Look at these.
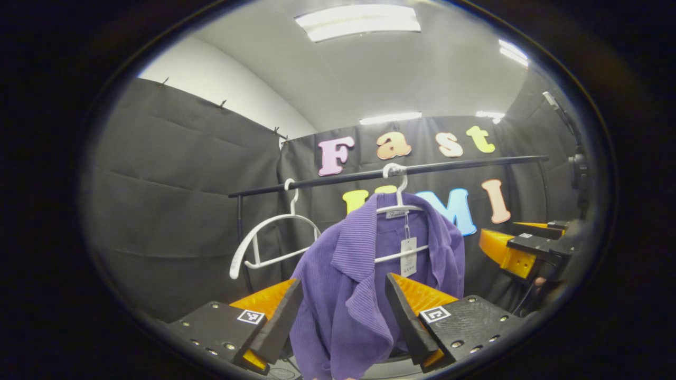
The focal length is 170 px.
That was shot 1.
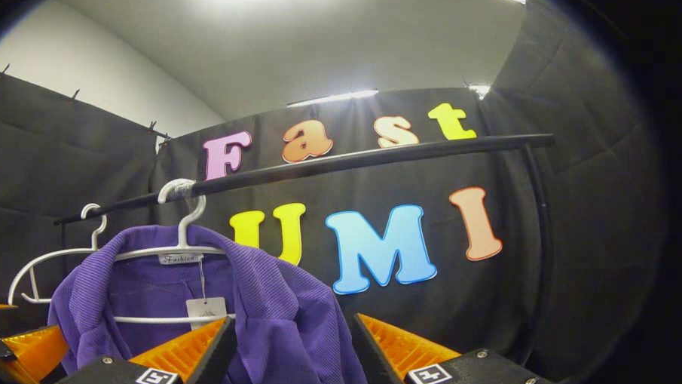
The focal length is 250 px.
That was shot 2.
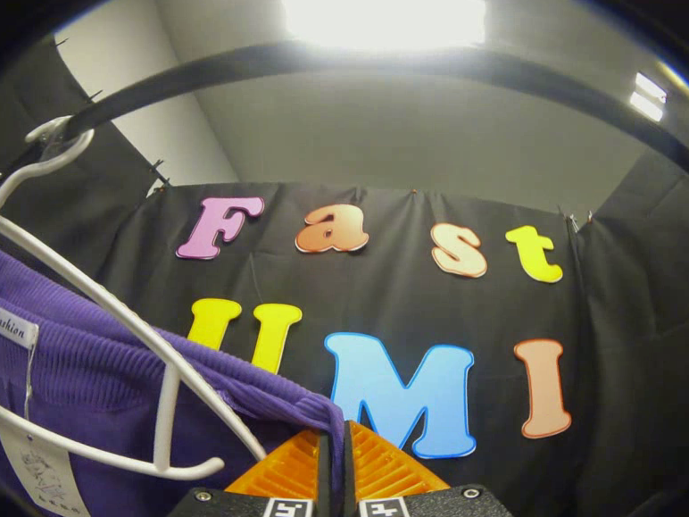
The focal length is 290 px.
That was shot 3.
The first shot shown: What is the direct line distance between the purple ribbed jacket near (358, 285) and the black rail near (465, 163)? Roughly 35.7 cm
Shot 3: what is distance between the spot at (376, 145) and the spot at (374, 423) Roughly 215.1 cm
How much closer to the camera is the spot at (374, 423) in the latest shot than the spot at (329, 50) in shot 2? 144.9 cm
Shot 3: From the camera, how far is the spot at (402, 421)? Roughly 47.6 cm
